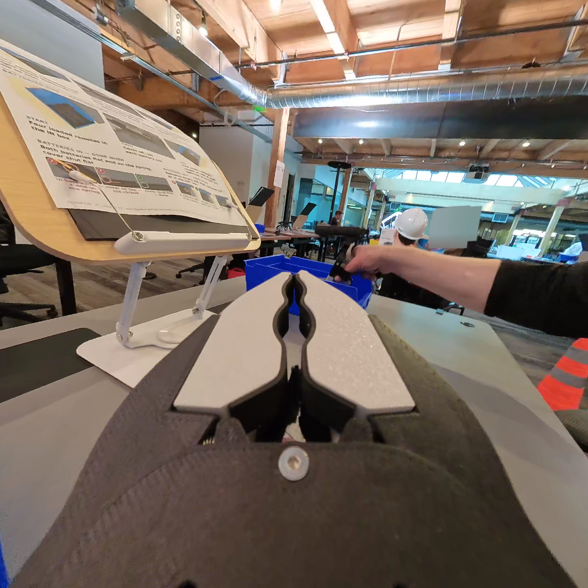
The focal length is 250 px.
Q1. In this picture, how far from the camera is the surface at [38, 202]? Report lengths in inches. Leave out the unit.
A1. 8.8

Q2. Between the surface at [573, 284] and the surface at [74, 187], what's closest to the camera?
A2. surface at [74, 187]

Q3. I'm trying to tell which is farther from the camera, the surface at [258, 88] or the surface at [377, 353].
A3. surface at [258, 88]

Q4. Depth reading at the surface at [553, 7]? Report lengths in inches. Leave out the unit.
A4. 101.3

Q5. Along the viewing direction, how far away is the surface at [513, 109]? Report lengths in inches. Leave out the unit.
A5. 125.8

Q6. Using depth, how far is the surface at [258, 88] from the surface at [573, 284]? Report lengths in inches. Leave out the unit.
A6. 193.2

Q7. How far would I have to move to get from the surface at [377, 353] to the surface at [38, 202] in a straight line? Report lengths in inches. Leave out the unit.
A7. 12.3

